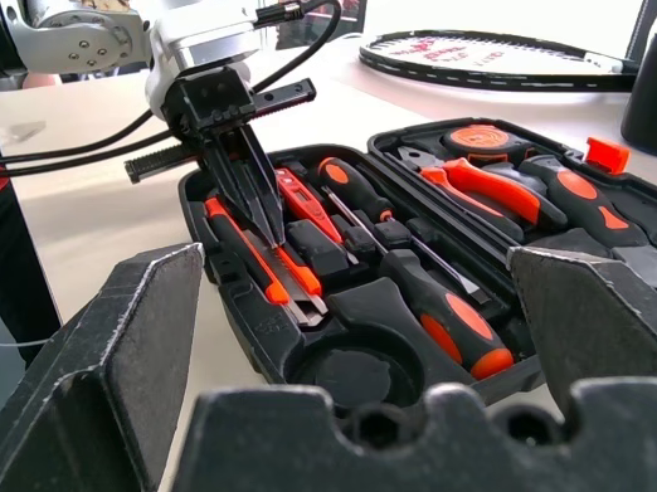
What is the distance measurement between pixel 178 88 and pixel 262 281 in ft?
0.36

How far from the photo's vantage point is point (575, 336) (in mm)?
79

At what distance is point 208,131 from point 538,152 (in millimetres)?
253

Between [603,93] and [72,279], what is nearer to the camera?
[72,279]

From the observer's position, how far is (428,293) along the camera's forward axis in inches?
9.72

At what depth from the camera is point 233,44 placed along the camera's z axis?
0.25 m

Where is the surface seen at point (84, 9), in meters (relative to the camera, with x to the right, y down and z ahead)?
(-0.137, -0.134, 0.277)

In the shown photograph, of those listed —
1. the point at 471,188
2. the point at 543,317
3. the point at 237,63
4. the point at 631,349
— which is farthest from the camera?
the point at 471,188

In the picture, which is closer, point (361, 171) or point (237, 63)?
point (237, 63)

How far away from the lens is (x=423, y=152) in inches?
15.04

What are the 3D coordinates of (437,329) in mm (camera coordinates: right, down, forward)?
(51, 38, 232)

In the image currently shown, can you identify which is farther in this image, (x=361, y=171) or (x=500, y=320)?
(x=361, y=171)

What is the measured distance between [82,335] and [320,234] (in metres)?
0.23

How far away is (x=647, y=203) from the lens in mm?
307

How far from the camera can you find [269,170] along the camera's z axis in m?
0.29

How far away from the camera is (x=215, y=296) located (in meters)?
0.28

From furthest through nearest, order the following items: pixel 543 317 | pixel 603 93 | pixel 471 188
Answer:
pixel 603 93, pixel 471 188, pixel 543 317

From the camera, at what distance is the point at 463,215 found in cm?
29.8

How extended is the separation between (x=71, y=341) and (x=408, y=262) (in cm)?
22.0

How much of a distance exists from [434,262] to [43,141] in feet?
1.25

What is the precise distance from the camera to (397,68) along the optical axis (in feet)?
1.85

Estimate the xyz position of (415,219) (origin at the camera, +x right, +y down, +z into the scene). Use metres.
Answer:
(0.053, -0.016, 0.303)

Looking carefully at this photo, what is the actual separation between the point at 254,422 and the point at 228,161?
250 millimetres
